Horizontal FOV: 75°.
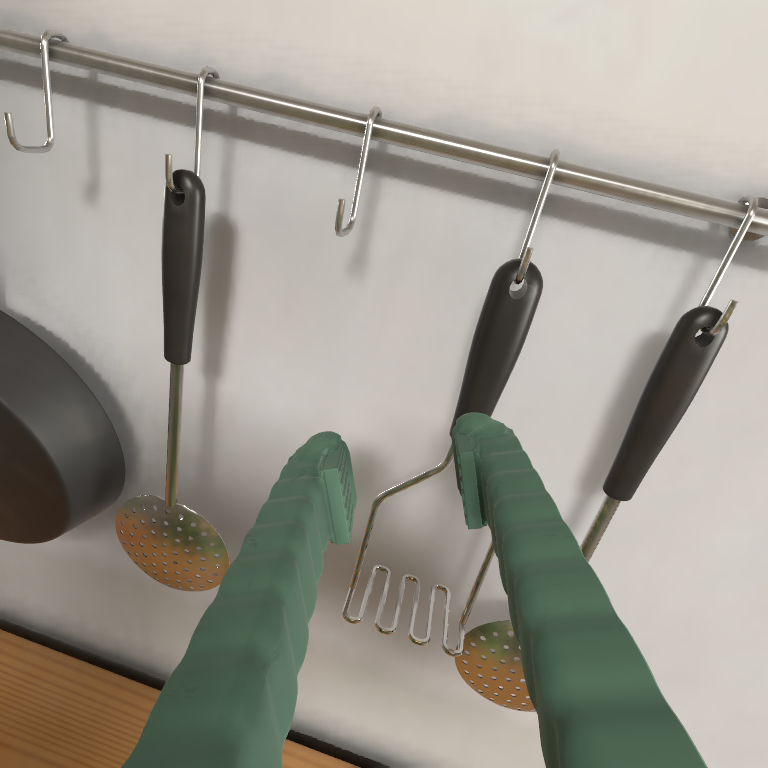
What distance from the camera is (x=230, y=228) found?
0.359 m

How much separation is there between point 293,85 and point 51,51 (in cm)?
14.1

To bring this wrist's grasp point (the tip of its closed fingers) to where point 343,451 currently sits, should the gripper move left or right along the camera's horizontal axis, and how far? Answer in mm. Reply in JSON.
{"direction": "left", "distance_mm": 27}

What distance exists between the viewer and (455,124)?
30.2 centimetres

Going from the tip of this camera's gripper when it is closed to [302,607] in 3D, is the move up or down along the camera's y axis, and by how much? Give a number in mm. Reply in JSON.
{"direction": "down", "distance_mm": 21}

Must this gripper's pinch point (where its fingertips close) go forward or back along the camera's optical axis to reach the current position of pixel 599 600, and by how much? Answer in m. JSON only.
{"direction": "back", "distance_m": 0.132}

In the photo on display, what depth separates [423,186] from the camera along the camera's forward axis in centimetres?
32.0

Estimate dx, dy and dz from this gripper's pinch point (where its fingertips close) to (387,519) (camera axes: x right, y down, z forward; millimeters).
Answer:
(-6, 79, 204)

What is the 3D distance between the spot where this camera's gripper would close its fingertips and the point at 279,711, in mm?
133

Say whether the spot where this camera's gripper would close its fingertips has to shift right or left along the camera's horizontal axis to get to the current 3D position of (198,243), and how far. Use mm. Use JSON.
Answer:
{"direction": "left", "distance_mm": 122}

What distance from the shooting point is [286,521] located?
0.158 m

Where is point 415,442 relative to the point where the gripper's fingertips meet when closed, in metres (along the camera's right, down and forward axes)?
(0.016, 0.007, 0.167)

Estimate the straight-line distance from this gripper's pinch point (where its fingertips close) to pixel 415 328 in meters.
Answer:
0.151

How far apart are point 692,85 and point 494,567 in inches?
14.31

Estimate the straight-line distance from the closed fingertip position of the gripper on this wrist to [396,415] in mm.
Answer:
161

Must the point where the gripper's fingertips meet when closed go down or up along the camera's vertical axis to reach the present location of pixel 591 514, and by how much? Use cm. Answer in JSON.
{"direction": "down", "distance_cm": 6.2}

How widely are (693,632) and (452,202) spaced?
1.294ft

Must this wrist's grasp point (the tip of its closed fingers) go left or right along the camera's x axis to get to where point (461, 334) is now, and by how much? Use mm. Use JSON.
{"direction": "right", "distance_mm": 46}

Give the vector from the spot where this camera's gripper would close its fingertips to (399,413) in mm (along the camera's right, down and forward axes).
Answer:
(3, -16, 159)

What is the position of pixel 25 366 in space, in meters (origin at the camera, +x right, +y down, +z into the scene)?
(-0.267, -0.013, 0.374)
